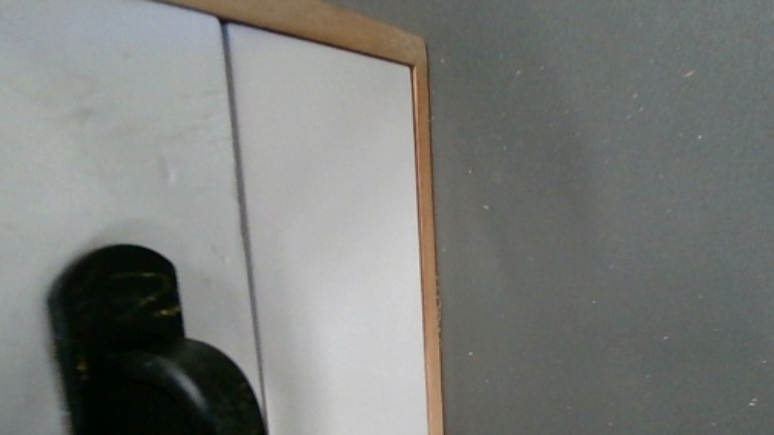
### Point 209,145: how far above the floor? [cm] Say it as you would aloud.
Thirteen centimetres.

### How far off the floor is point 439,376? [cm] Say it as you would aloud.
Zero centimetres.

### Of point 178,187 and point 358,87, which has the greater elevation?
Point 178,187.

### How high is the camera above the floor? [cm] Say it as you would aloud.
Twenty-four centimetres.

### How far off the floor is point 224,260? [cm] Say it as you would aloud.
Thirteen centimetres.

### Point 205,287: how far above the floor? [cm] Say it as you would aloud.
Thirteen centimetres.

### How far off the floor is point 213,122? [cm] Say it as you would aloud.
Twelve centimetres.

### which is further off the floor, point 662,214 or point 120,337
Point 120,337.

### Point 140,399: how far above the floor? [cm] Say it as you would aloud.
Sixteen centimetres.

